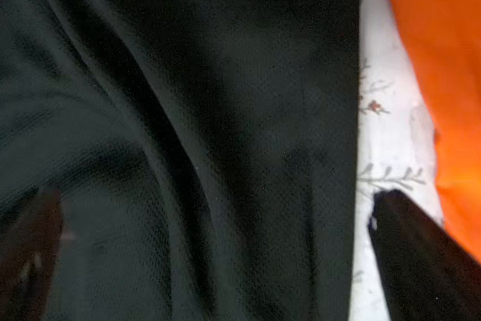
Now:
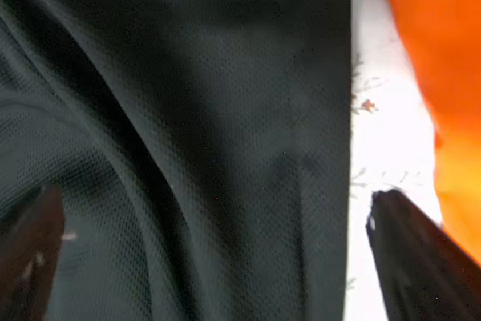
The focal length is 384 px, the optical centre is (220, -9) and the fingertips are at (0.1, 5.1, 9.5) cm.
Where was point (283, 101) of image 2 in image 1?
[297, 98]
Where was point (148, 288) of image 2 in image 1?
[169, 268]
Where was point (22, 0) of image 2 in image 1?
out of view
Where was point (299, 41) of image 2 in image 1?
[314, 43]
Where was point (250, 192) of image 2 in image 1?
[266, 182]
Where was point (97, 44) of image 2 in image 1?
[137, 39]
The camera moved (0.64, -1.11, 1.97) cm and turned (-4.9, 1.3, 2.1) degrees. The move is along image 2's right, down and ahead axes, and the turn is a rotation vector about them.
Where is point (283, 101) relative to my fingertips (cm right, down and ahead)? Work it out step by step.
Same point in image 1: (297, 98)
Lens distortion: small
Without the rotation = (297, 98) rotated by (4.9, -1.3, -2.1) degrees = (290, 60)
Disparity in y = 60 - 101 = -41 px
Pixels from centre = 60 - (-9) = 69 px
Depth = (focal length * move down - pixels from centre * move ahead) / disparity = (384 * (-1.11) - 69 * 1.97) / (-41) = (-426.24 - 135.93) / (-41) = -562.17 / (-41) = 13.7 cm
Right of the camera ≈ 2.2 cm
Down from the camera ≈ 3.7 cm
Offset = (right, down, depth) - fingertips = (2.2, 3.7, 13.7) - (0.1, 5.1, 9.5) = (2.1, -1.4, 4.2) cm
Is that point where the fingertips would close? no
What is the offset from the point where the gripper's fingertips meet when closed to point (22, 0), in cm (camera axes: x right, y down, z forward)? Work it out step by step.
Same point in image 1: out of view, so can't triangulate
Estimated depth ≈ 13.6 cm
Right of the camera = (x - centre x) * depth / focal length = (22 - 220) * 13.6 / 384 = -7.0 cm
Down from the camera = (y - centre y) * depth / focal length = (0 - (-9)) * 13.6 / 384 = 0.3 cm
Offset = (right, down, depth) - fingertips = (-7.0, 0.3, 13.6) - (0.1, 5.1, 9.5) = (-7.1, -4.8, 4.1) cm
Is that point where the fingertips would close? no
